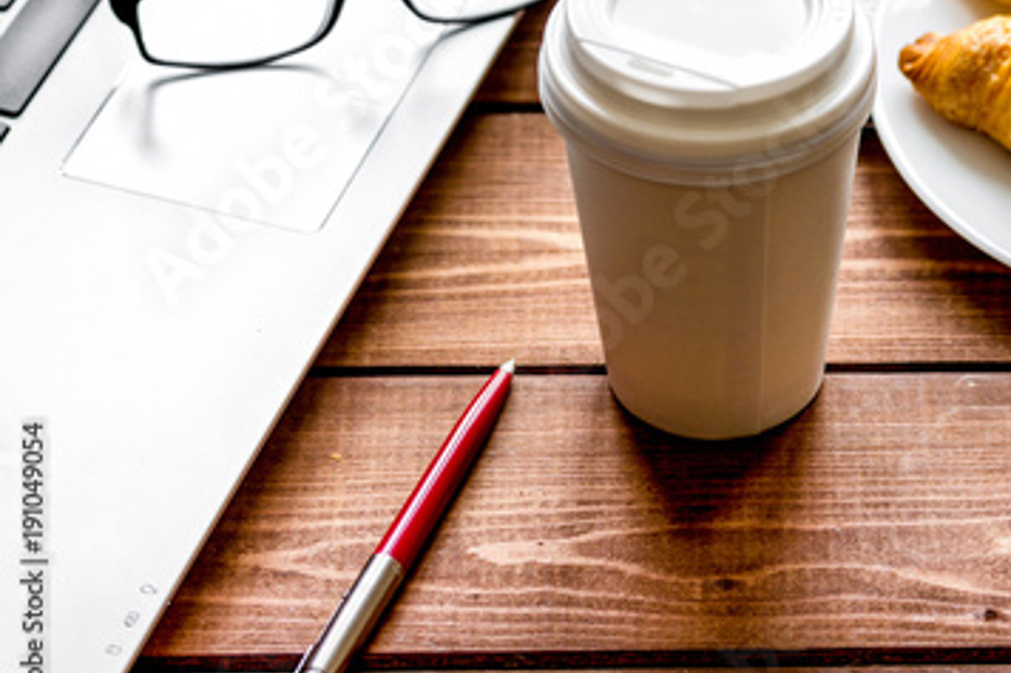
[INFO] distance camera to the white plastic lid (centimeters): 43.5
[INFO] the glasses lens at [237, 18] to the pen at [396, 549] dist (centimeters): 18.5
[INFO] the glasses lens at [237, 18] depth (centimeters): 58.1
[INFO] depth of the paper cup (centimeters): 42.9
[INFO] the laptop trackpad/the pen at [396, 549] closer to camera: pen
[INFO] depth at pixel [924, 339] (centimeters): 53.4
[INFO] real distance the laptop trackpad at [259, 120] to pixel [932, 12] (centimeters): 20.5
